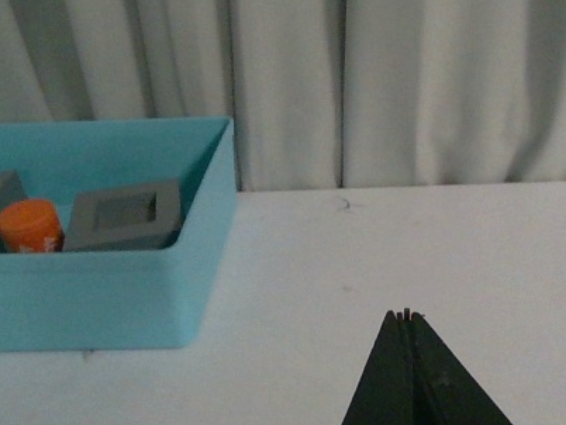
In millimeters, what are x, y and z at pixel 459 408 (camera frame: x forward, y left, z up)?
(72, -23, -26)

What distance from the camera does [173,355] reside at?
46.1cm

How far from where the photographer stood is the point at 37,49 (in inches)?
23.23

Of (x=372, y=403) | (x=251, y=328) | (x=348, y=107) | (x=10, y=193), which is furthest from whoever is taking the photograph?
(x=348, y=107)

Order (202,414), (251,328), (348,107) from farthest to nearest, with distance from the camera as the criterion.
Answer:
(348,107) → (251,328) → (202,414)

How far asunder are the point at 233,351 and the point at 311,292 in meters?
0.093

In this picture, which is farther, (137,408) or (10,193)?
(10,193)

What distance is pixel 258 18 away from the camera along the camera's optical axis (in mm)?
530

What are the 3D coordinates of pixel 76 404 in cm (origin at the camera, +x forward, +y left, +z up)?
(42.8, 15.0, -14.1)

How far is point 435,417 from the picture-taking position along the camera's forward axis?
0.240 ft

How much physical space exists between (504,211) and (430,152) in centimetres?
10.6

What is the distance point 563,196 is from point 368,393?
2.012 feet

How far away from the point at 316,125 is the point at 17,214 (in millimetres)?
299

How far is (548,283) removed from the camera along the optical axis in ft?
1.612

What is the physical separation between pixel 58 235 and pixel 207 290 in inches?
5.41

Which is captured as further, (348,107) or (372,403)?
(348,107)

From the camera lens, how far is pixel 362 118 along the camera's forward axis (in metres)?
0.593

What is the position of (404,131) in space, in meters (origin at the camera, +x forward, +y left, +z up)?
(0.599, -0.133, 0.088)

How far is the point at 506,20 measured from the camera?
532 mm

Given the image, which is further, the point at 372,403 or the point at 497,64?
the point at 497,64

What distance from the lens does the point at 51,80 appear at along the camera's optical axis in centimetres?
60.9

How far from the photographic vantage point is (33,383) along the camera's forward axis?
44.9 cm

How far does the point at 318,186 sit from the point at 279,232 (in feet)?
0.309
